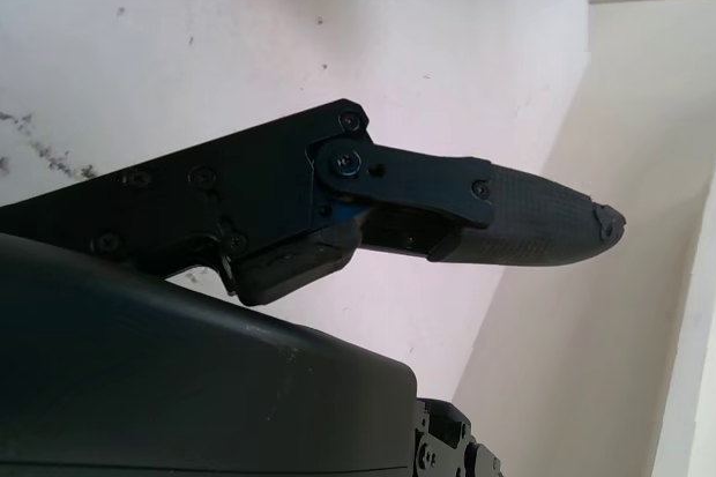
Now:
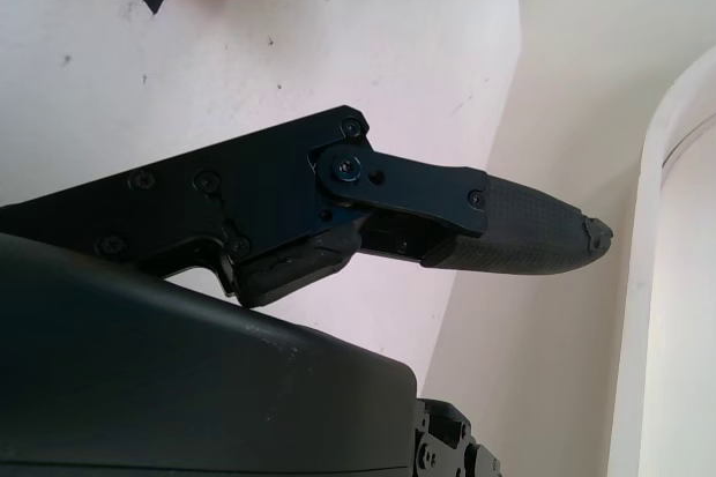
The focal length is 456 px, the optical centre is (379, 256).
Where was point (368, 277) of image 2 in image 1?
[401, 277]
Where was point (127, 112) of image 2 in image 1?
[170, 71]
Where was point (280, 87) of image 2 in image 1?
[325, 67]
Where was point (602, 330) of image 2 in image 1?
[650, 361]
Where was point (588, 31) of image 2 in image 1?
[662, 48]
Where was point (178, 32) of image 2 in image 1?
[227, 0]
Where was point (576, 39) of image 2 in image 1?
[649, 56]
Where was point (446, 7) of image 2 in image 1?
[508, 9]
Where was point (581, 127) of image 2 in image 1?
[646, 147]
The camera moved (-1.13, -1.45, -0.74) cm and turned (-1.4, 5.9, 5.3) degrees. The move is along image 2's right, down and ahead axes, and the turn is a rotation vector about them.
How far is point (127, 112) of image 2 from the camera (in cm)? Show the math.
Same point in image 1: (170, 71)
Lens distortion: small
Corrected for the turn = (170, 71) rotated by (1.4, -5.9, -5.3) degrees = (89, 71)
Parallax in y = 71 - 112 = -41 px
Pixels from centre = 71 - 256 = -185 px
Depth = (focal length * move down - pixels from centre * move ahead) / parallax = (456 * (-1.45) - (-185) * (-0.74)) / (-41) = (-661.2 - 136.9) / (-41) = -798.1 / (-41) = 19.5 cm
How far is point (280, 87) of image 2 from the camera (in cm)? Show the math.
Same point in image 1: (325, 67)
Lens distortion: small
Corrected for the turn = (325, 67) rotated by (1.4, -5.9, -5.3) degrees = (257, 58)
Parallax in y = 58 - 87 = -29 px
Pixels from centre = 58 - 256 = -198 px
Depth = (focal length * move down - pixels from centre * move ahead) / parallax = (456 * (-1.45) - (-198) * (-0.74)) / (-29) = (-661.2 - 146.52) / (-29) = -807.72 / (-29) = 27.9 cm
